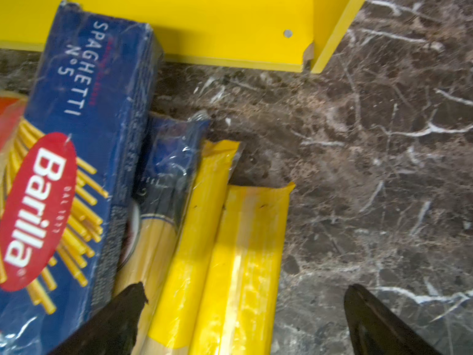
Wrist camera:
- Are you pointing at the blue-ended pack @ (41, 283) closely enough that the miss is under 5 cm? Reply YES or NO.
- NO
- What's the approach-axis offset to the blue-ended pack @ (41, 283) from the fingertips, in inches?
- ~0.7 in
